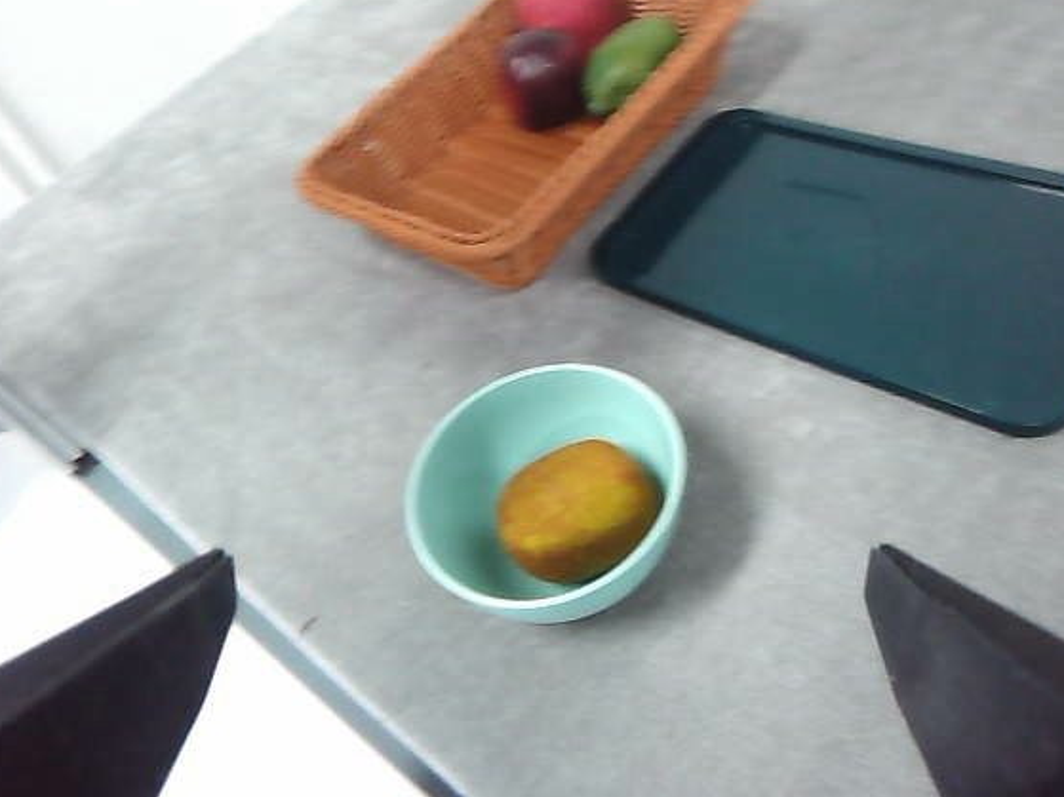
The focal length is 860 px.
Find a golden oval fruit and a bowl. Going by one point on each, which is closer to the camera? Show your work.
Golden oval fruit: at (577, 510), depth ≈ 36.0 cm
Bowl: at (480, 487), depth ≈ 40.3 cm
Comparison: 36.0 < 40.3
Answer: golden oval fruit
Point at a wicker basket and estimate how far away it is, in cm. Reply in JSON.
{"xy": [480, 164], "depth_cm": 59.8}
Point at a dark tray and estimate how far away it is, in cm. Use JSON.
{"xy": [878, 257], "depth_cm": 45.6}
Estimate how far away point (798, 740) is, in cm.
32.3
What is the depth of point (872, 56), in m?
0.572
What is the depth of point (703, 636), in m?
0.358
